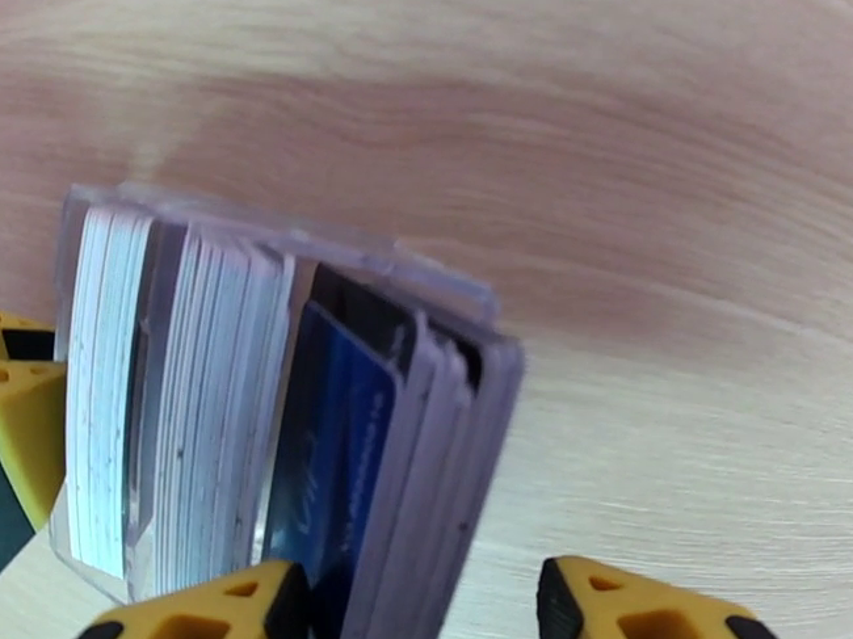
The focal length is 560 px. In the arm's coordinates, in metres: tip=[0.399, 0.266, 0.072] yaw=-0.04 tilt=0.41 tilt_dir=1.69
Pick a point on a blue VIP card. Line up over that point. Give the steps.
Blue VIP card: at (341, 392)
Where the gripper would land: (430, 585)
Error right in the picture ≈ -0.014 m
Error up in the picture ≈ 0.037 m
Picture right, in the arm's axes = (cos(yaw), sin(yaw)) = (cos(-0.04), sin(-0.04)) = (0.999, -0.040)
Picture up, in the arm's axes = (-sin(yaw), cos(yaw)) = (0.040, 0.999)
Move = error right × picture right + error up × picture up = -0.014 × (0.999, -0.040) + 0.037 × (0.040, 0.999) = (-0.013, 0.038) m
New position = tip + move = (0.399, 0.266) + (-0.013, 0.038) = (0.386, 0.304) m
Length of the move = √((-0.013)² + 0.038²) = 0.040 m
Lined up before the move (within 0.02 m)? 0.040 ≥ 0.02, so no
